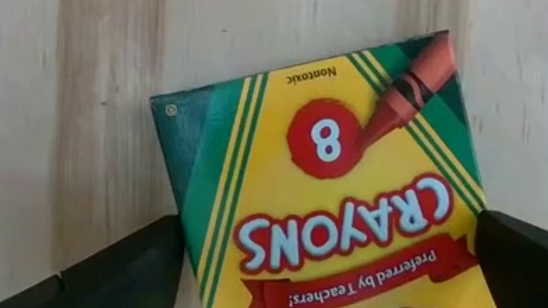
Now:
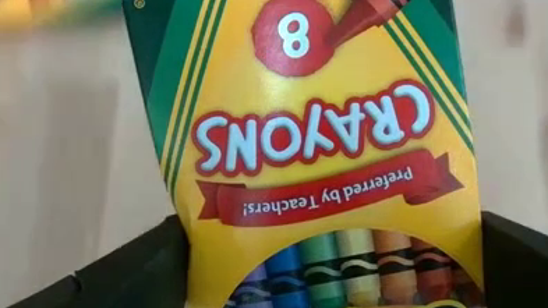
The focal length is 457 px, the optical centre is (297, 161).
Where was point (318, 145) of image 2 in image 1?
moved
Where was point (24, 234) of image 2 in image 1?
out of view
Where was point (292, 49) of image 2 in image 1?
moved
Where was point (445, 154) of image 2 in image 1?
moved
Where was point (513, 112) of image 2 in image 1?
out of view
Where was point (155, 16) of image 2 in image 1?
moved
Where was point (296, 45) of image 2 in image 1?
moved
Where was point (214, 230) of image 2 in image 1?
moved
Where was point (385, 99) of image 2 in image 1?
moved
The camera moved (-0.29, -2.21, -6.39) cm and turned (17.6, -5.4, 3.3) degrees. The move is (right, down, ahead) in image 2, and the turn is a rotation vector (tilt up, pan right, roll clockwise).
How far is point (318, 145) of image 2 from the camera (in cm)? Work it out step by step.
Match in image 1: it moved, so can't triangulate
Estimated depth ≈ 9.5 cm
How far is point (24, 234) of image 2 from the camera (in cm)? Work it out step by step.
Match in image 1: out of view, so can't triangulate
Estimated depth ≈ 17.3 cm
